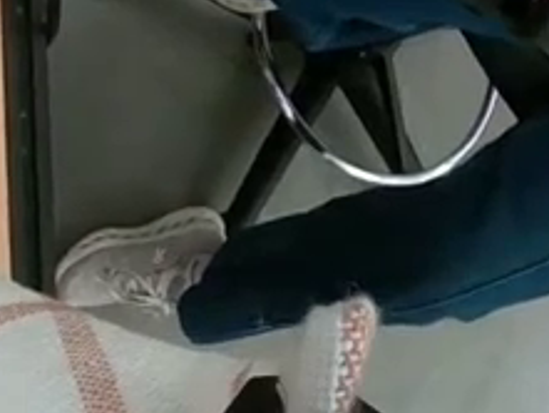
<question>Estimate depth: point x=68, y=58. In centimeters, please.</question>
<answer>It's about 108.3 cm away.</answer>
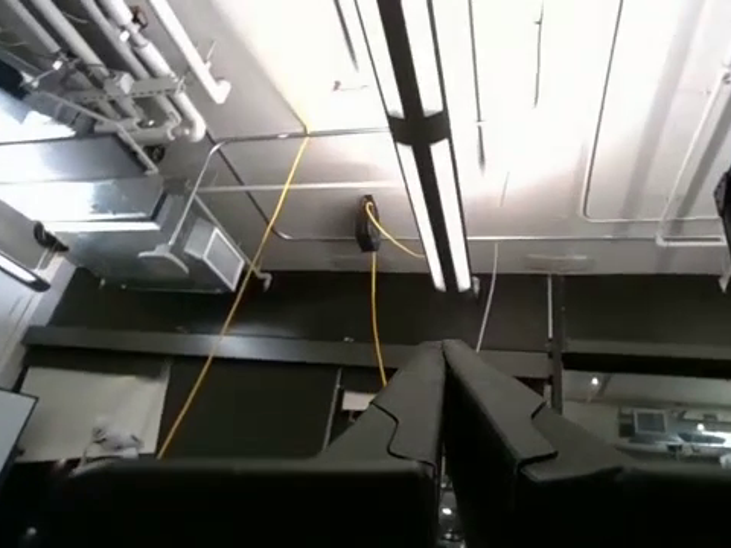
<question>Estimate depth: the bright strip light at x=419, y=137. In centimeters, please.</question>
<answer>It's about 179.1 cm away.</answer>
